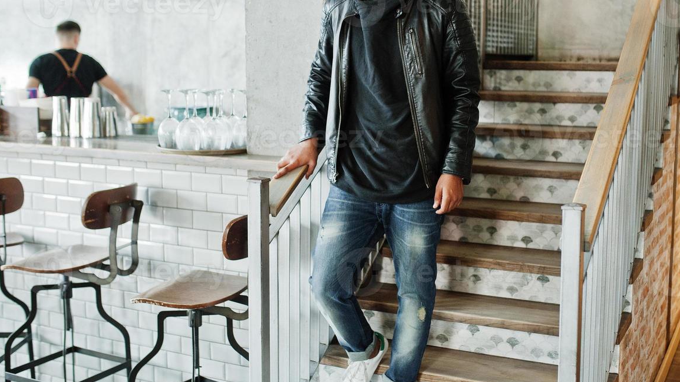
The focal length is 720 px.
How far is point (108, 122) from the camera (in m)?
4.15
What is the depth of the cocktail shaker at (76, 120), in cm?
405.9
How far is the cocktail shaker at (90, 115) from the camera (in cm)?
406.6
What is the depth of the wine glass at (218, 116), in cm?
343.9
